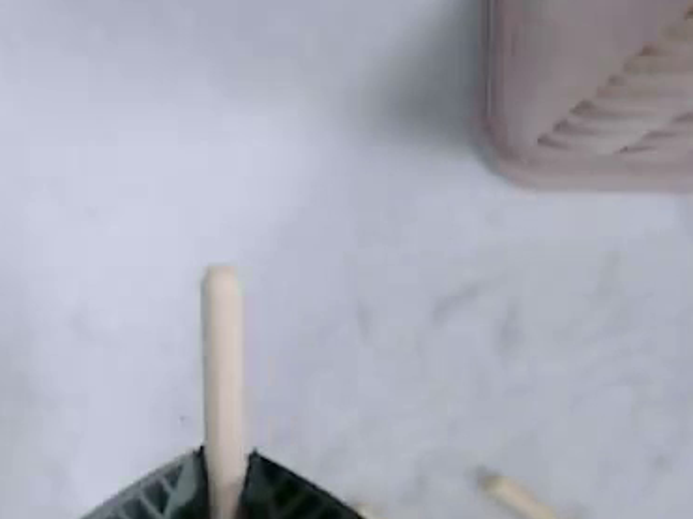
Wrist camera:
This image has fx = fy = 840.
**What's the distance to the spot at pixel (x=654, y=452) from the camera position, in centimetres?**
Maybe 21.3 centimetres.

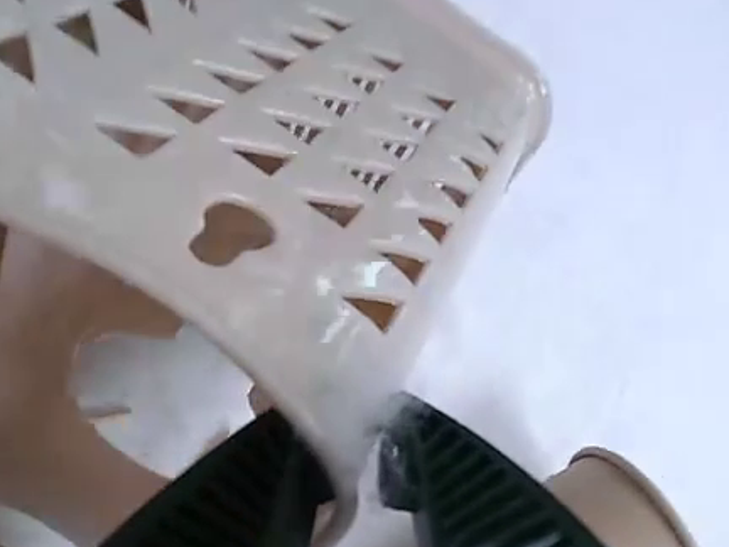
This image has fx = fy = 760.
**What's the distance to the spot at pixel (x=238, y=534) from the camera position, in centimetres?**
Maybe 9.7 centimetres.

